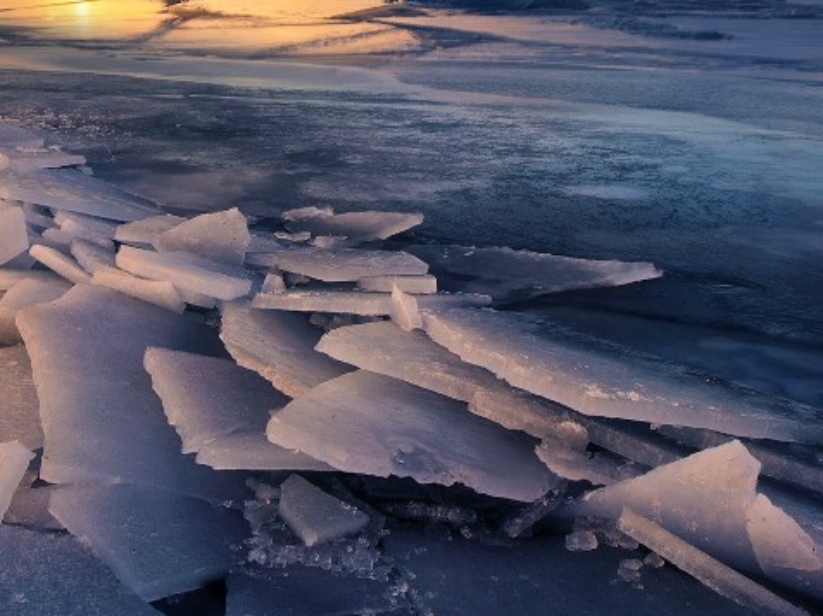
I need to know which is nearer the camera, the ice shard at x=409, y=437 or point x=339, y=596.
Point x=339, y=596.

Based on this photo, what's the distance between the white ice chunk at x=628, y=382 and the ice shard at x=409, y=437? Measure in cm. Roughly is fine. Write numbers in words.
Forty-three centimetres.

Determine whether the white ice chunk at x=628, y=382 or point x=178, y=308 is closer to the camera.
The white ice chunk at x=628, y=382.

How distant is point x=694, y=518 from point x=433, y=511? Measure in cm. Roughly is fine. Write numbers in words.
Forty centimetres.

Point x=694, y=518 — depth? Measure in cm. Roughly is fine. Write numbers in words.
One hundred sixty-two centimetres.

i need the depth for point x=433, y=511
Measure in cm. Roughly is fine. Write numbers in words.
One hundred seventy-two centimetres.

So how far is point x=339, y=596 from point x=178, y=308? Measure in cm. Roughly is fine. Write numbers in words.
Ninety-four centimetres.

